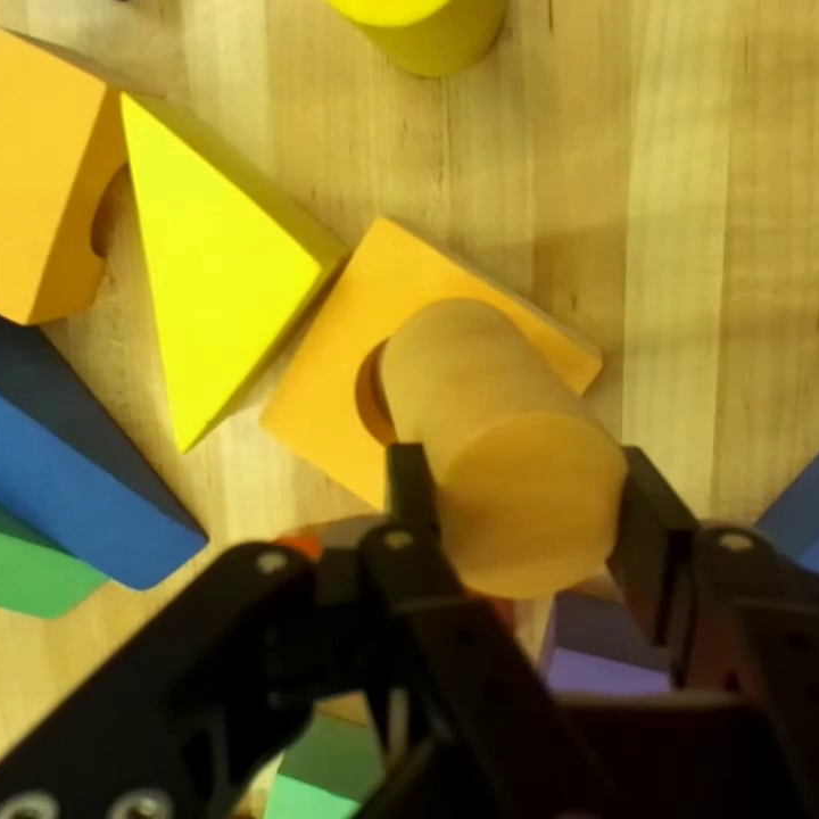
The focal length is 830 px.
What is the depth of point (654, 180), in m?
0.237
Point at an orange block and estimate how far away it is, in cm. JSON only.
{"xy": [35, 166], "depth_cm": 23.7}
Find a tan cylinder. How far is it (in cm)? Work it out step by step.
Location: (527, 462)
Edge pixels: (434, 474), (584, 410)
Size in the image = √((584 - 434)² + (474 - 410)²) = 163 px
Real size ≈ 2.9 cm
Distance from the camera = focal length × real size / size in the image = 830 × 2.9 / 163 = 14.8 cm
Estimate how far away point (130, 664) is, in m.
0.096
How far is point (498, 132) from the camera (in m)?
0.244
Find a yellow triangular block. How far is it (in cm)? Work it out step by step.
Location: (243, 257)
Edge pixels: (150, 273), (339, 242)
Size in the image = √((339 - 150)² + (273 - 242)²) = 192 px
Real size ≈ 5.6 cm
Distance from the camera = focal length × real size / size in the image = 830 × 5.6 / 192 = 24.2 cm
